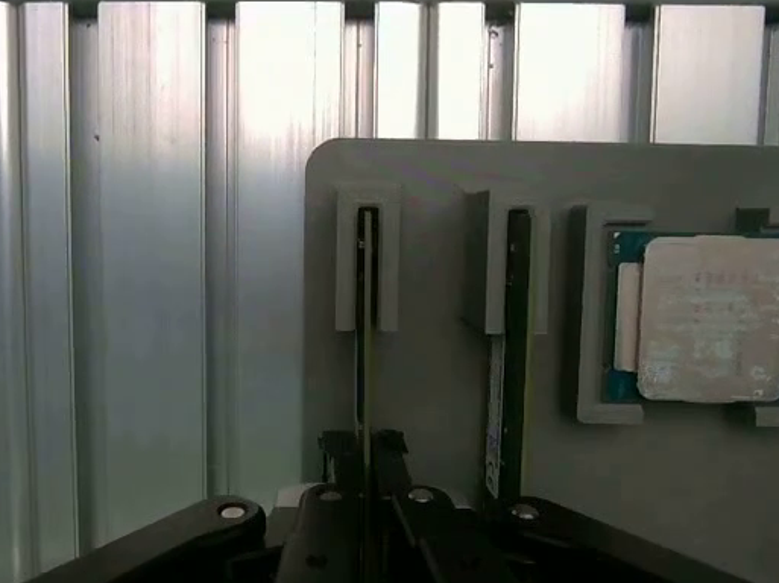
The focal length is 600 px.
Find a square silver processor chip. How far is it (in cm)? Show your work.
Position in the image: (715, 293)
Endpoints: (712, 400), (718, 235)
Apparent size = sqrt((718 - 712)**2 + (400 - 235)**2) = 165 px
Physical size ~ 4.1 cm
Depth = focal length * physical size / apparent size = 600 * 4.1 / 165 = 14.9 cm
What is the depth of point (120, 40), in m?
0.164
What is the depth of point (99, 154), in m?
0.166
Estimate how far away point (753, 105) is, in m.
0.162
